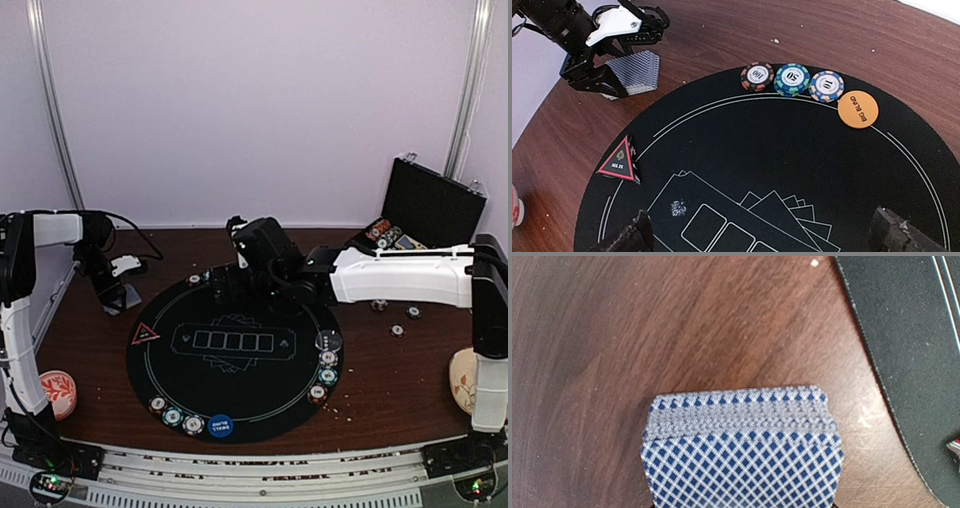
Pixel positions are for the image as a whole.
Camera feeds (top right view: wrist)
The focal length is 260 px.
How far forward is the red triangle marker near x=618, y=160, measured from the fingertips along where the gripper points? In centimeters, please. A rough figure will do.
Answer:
16 cm.
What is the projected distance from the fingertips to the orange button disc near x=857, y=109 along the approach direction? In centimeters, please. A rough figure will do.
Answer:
19 cm.
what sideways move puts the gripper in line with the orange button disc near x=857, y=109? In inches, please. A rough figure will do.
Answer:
4 in to the right.
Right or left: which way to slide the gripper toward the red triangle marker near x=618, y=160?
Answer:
Left.
